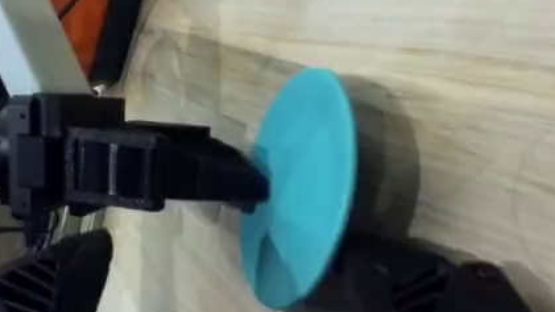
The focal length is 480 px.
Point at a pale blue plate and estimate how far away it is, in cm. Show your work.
Pixel: (305, 146)
Edges: (281, 308), (319, 69)
Span in the image = √((319 - 281)² + (308 - 69)²) = 242 px
True span ≈ 10.7 cm
Depth = focal length × true span / span in the image = 480 × 10.7 / 242 = 21.2 cm
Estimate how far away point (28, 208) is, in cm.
24.4
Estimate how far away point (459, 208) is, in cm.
18.1
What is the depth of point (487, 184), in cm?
17.4
